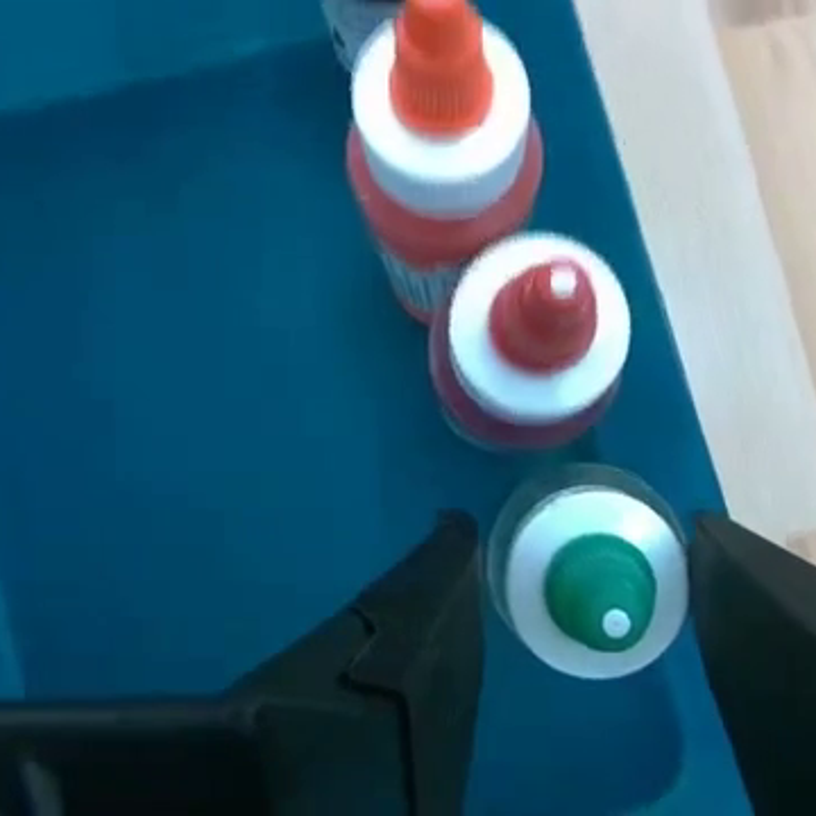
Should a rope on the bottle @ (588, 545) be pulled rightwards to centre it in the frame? No.
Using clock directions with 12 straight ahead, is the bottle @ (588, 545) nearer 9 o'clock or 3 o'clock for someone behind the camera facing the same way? 3 o'clock.
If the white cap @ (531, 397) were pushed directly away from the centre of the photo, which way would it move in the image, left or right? Right.
